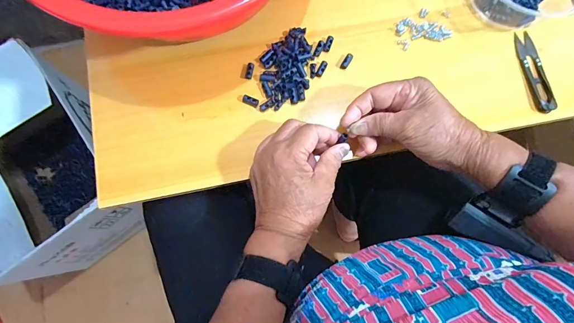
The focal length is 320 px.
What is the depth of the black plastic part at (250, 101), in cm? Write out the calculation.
Opposite edges: (242, 97), (258, 104)
True size ≈ 2.0 cm
Apparent size = sqrt((258 - 242)^2 + (104 - 97)^2) = 17 px
Distance from the camera = focal length * true size / apparent size = 320 * 2.0 / 17 = 37.6 cm
